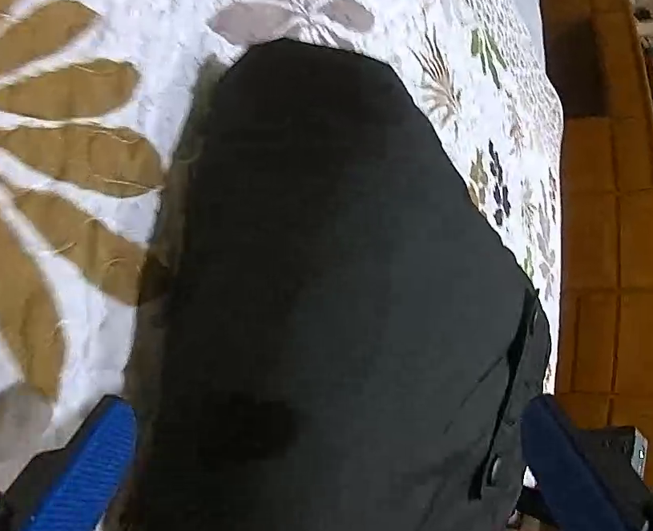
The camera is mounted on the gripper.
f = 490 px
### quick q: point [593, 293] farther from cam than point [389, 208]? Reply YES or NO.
YES

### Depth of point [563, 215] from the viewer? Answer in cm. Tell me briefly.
170.2 cm, roughly.

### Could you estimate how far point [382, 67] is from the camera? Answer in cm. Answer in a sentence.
Its depth is about 18.7 cm.

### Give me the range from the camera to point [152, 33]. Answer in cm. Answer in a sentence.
Its depth is about 16.2 cm.

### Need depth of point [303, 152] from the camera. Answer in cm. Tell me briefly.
Somewhere near 16.3 cm.

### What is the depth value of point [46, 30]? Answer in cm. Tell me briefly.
Close to 12.3 cm.

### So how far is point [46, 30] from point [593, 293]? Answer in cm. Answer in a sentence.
It comes to 181.1 cm.

